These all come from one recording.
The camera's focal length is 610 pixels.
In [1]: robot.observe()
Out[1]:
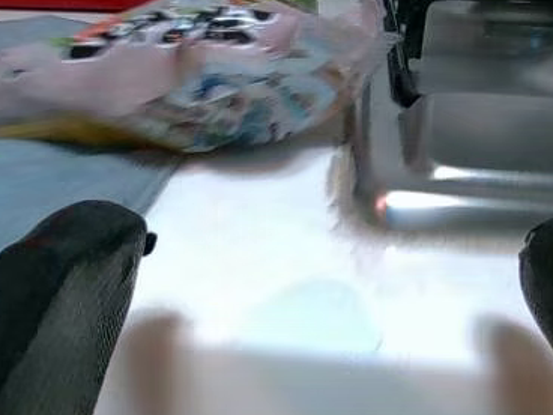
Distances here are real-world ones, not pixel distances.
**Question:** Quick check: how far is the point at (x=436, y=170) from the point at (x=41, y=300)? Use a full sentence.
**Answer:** Between the point at (x=436, y=170) and the point at (x=41, y=300), the distance is 12.9 cm.

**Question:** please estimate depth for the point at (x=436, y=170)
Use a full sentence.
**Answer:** The range from the camera to the point at (x=436, y=170) is 17.4 cm.

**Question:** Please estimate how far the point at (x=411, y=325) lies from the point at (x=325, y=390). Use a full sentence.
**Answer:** The distance of the point at (x=411, y=325) from the point at (x=325, y=390) is about 2.4 cm.

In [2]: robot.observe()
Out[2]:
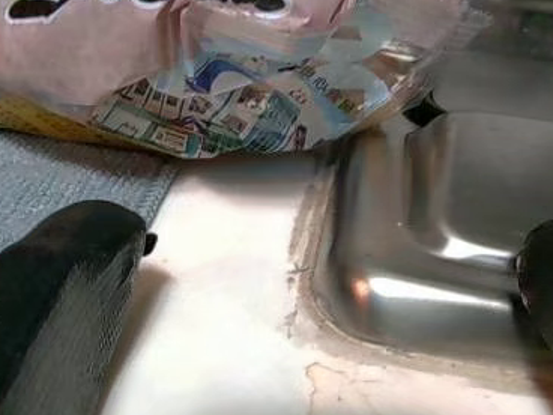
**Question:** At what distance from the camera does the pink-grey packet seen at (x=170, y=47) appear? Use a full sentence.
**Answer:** Looking through the camera, the pink-grey packet seen at (x=170, y=47) is about 11.3 cm away.

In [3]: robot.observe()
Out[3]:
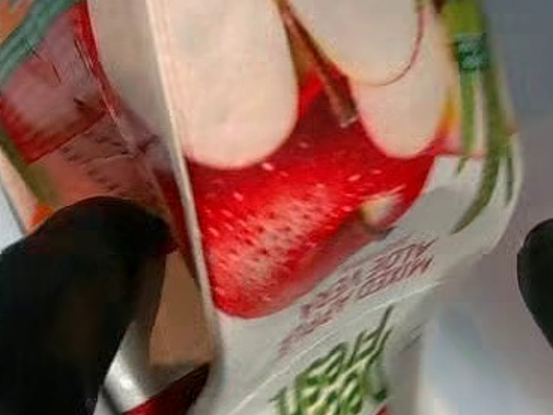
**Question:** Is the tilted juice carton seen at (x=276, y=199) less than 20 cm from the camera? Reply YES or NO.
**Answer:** YES

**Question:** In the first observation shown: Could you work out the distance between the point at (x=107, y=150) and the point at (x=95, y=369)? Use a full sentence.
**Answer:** The point at (x=95, y=369) lies at a distance from the point at (x=107, y=150) of about 12.4 cm.

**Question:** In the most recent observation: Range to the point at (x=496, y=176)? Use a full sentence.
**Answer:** In camera coordinates, the point at (x=496, y=176) has a depth of 12.5 cm.

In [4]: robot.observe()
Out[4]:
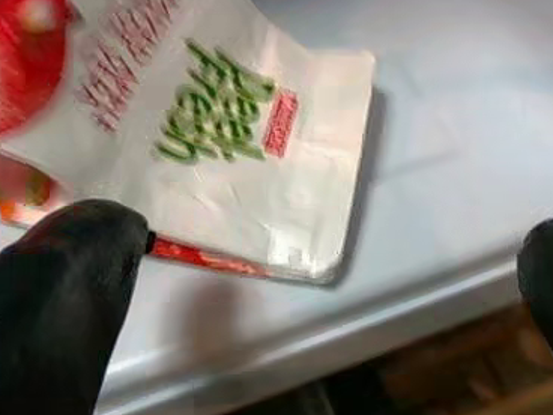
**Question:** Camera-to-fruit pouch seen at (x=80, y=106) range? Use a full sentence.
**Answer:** The distance from the camera to the fruit pouch seen at (x=80, y=106) is 13.4 cm.

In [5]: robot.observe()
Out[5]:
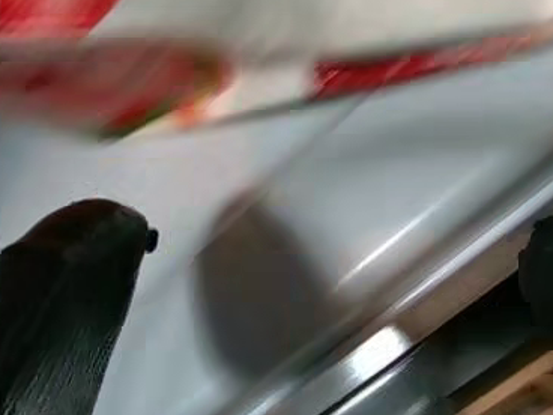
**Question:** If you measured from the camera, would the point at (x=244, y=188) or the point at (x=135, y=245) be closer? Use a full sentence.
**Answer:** Comparing the point at (x=244, y=188) with the point at (x=135, y=245), the nearer to the camera is the point at (x=135, y=245).

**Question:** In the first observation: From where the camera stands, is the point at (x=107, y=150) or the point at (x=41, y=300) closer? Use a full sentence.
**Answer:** Of the point at (x=107, y=150) and the point at (x=41, y=300), nearest the camera position is the point at (x=41, y=300).

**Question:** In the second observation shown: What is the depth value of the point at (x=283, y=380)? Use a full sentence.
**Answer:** The depth of the point at (x=283, y=380) is 9.8 cm.

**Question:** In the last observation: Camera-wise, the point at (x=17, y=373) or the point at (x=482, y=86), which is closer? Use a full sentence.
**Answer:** In the comparison between the point at (x=17, y=373) and the point at (x=482, y=86), the closer to the camera is the point at (x=17, y=373).

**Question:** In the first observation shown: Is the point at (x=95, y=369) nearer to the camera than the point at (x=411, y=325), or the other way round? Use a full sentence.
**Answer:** Comparing the point at (x=411, y=325) with the point at (x=95, y=369), the nearer to the camera is the point at (x=95, y=369).

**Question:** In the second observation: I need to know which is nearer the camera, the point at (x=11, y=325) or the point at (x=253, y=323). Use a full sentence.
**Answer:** Comparing how far the point at (x=11, y=325) and the point at (x=253, y=323) are from the camera, the nearer is the point at (x=11, y=325).

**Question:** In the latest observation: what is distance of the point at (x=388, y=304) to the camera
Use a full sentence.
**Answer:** The point at (x=388, y=304) is at a depth of 10.9 cm.

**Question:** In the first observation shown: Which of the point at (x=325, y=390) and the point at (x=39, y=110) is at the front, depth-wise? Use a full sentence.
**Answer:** Of the point at (x=325, y=390) and the point at (x=39, y=110), nearest the camera position is the point at (x=325, y=390).

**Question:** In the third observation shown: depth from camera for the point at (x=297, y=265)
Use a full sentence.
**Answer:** The point at (x=297, y=265) appears at a camera distance of 8.4 cm.

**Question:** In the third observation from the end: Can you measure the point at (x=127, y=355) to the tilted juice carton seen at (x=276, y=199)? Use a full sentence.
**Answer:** As the crow flies, the point at (x=127, y=355) to the tilted juice carton seen at (x=276, y=199) is 3.9 cm.

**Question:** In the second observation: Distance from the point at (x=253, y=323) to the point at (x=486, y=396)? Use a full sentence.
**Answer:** The real-world distance between the point at (x=486, y=396) and the point at (x=253, y=323) is approximately 4.0 cm.

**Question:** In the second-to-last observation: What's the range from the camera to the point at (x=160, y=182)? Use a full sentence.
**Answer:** The point at (x=160, y=182) lies at roughly 15.2 cm from the camera.

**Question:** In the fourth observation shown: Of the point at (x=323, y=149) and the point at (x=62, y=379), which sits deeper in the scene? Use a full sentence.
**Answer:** Looking at the point at (x=323, y=149) and the point at (x=62, y=379), the one further back is the point at (x=323, y=149).

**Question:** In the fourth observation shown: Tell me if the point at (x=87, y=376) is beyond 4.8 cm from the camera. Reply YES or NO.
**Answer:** YES

